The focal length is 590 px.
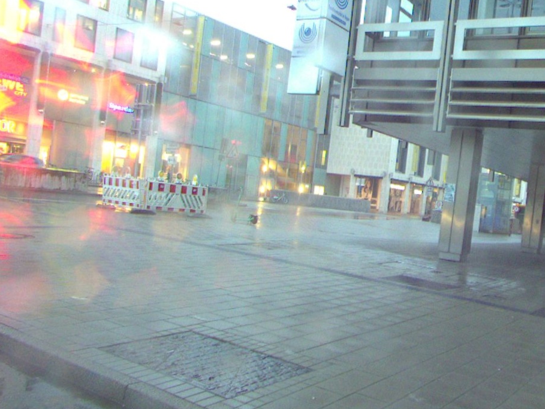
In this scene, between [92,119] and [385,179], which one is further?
[385,179]

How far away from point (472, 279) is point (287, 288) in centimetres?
457

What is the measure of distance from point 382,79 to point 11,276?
342 inches

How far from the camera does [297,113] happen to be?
246 feet

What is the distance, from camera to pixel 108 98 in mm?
52672

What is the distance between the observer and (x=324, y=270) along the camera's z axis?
10453mm

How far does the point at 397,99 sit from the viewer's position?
43.1ft

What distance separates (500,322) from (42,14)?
9705mm

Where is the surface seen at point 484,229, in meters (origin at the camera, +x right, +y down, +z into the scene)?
(15.37, 1.74, 41.03)

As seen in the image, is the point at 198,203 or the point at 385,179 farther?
the point at 385,179

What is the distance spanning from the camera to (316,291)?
27.2 feet

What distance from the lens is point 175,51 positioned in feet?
200

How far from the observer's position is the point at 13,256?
9478 millimetres

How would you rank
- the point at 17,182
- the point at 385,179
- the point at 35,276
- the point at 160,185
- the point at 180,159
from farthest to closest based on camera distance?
the point at 385,179 → the point at 17,182 → the point at 180,159 → the point at 160,185 → the point at 35,276

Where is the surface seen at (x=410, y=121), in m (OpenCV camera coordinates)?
(3.34, -1.95, 14.03)

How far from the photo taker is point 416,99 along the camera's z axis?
45.7 feet

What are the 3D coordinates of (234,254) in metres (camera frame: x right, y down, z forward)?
(-0.67, 0.92, 11.51)

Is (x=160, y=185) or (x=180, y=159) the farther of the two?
(x=180, y=159)

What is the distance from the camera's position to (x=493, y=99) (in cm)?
1274

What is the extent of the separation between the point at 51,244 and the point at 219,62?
56.4m

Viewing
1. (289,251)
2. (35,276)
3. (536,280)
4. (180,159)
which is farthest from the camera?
(180,159)

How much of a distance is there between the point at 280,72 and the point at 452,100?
2398 inches

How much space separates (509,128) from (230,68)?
184ft
